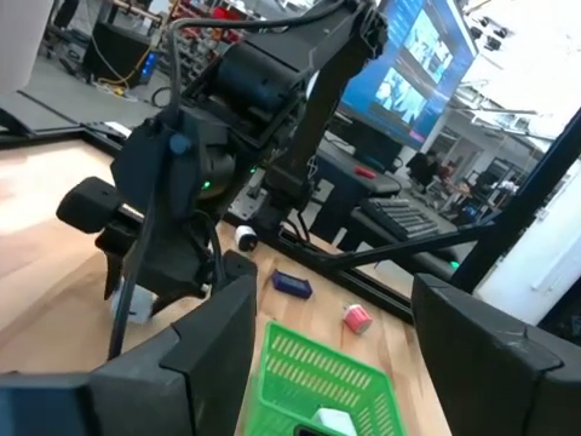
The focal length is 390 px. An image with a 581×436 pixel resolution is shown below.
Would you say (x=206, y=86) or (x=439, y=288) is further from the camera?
(x=206, y=86)

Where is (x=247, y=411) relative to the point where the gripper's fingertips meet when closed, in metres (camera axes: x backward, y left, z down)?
(-0.220, 0.049, 0.143)

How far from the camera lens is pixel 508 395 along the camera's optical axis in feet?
0.209

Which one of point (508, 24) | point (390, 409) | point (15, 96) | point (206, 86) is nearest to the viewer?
point (206, 86)

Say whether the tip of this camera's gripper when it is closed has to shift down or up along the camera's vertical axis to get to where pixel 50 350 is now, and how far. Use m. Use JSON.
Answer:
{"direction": "down", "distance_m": 0.088}

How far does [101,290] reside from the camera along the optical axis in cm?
40.8

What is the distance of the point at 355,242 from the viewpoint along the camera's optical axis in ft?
3.374

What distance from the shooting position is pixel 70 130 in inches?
26.60

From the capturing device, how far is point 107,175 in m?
0.639

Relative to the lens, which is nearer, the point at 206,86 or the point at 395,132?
the point at 206,86

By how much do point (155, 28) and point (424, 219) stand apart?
14.621 feet

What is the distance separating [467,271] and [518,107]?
4522 millimetres

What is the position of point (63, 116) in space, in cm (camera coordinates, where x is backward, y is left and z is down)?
(-297.7, 170.4, -75.9)

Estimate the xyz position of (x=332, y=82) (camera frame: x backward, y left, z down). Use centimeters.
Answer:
(-55.0, -5.9, -18.9)

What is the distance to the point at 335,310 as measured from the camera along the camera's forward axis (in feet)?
2.051

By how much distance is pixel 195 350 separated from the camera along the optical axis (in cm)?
6.5

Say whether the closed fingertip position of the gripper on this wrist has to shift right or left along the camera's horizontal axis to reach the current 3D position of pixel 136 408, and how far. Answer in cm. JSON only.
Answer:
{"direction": "left", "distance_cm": 3.0}

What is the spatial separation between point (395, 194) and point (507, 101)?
406.1 centimetres

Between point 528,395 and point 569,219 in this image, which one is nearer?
point 528,395

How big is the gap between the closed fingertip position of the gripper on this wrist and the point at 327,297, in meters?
0.558

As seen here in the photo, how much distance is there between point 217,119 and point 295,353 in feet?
0.781

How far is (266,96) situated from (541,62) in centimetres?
504.6

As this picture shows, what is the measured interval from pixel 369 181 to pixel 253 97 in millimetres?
772

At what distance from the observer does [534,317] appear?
3.852 metres

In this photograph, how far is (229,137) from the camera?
0.956 ft

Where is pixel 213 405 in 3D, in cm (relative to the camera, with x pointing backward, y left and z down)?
(-6.9, 1.4, 3.3)

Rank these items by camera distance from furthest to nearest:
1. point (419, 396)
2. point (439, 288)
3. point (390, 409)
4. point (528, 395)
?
point (419, 396) → point (390, 409) → point (439, 288) → point (528, 395)
